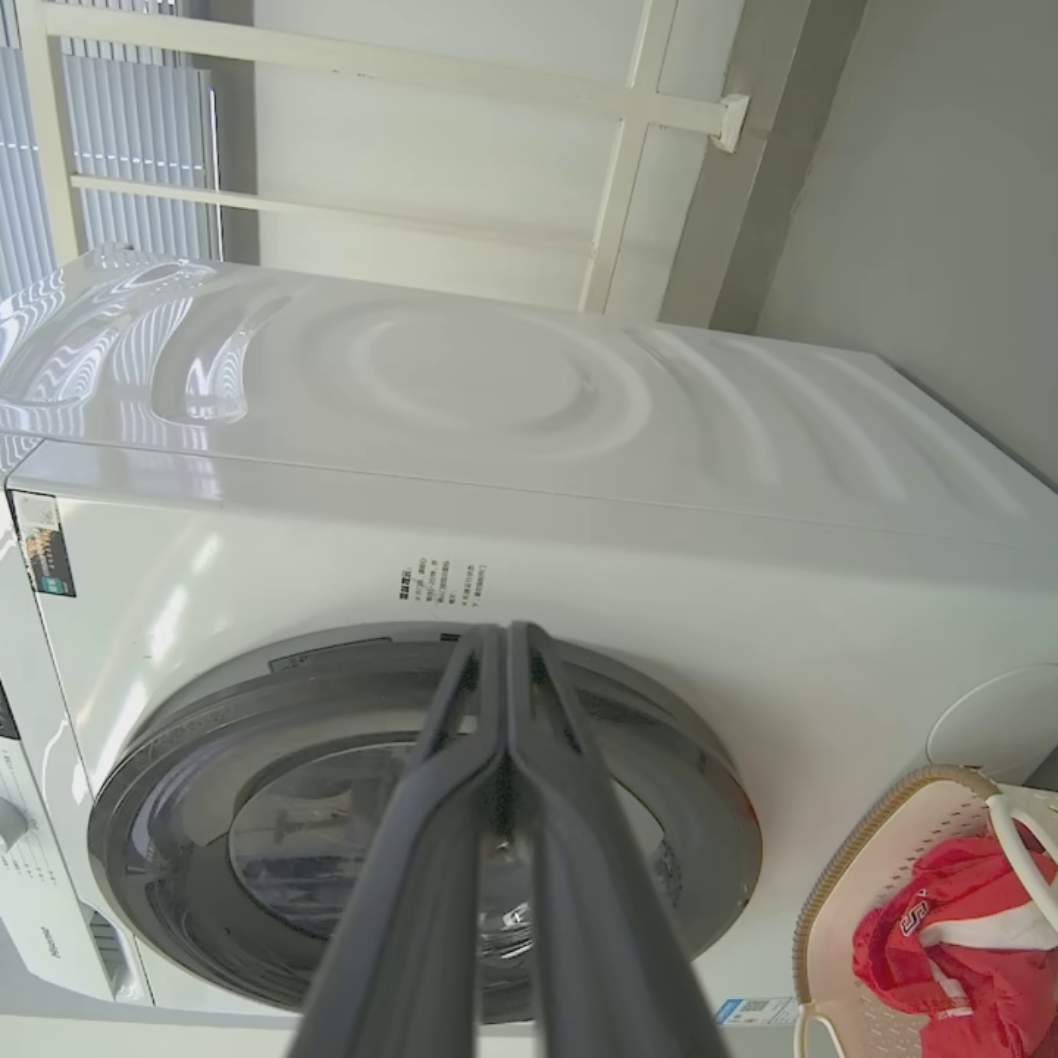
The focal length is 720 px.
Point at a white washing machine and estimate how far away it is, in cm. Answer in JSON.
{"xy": [185, 501], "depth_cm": 39.5}
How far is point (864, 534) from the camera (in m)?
0.443
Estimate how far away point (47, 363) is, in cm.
50.9
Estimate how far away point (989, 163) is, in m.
0.674
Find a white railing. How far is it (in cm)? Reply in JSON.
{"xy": [631, 100], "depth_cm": 111.3}
